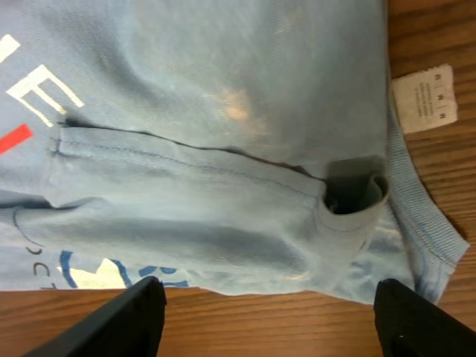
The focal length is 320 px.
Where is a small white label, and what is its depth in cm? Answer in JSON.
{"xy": [422, 89], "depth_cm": 13.4}
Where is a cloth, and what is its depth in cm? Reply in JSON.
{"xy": [179, 148], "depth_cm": 15.4}
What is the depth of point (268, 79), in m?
0.121
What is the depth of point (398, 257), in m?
0.169
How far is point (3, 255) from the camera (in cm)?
24.4
